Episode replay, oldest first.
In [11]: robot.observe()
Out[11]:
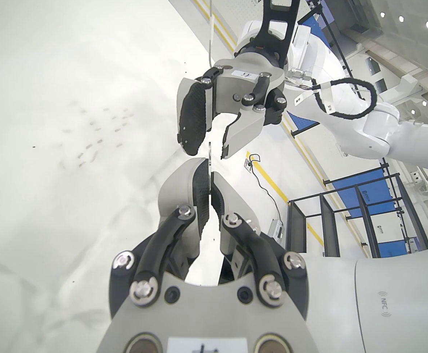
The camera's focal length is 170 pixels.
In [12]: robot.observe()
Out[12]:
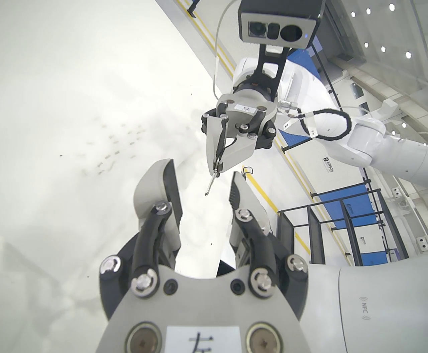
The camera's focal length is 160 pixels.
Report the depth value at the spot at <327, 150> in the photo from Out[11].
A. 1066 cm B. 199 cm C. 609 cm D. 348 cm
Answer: D.
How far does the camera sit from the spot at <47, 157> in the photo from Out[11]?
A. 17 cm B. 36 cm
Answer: A.
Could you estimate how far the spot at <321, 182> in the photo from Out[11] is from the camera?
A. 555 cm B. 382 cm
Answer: B.
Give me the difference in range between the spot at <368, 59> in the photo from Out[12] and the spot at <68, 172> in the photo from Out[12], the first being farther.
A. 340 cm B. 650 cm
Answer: A.
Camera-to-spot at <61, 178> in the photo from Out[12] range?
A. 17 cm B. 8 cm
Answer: A.
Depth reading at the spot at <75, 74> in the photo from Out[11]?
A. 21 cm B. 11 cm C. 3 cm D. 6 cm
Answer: A.
